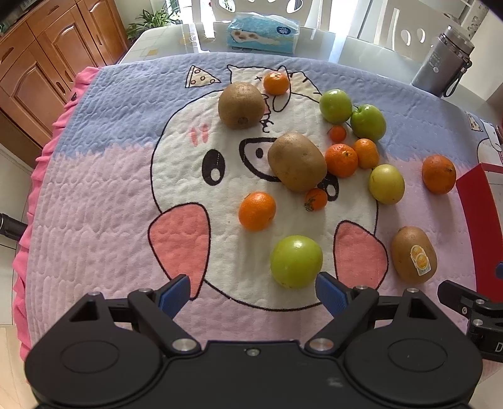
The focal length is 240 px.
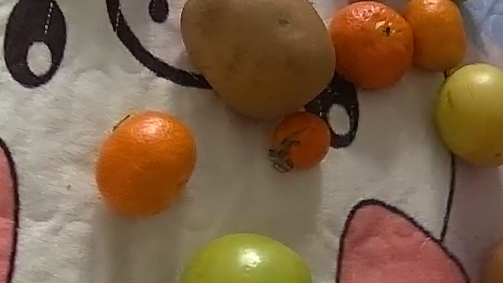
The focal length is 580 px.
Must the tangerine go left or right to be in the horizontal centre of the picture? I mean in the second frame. right
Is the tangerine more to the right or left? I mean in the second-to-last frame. right
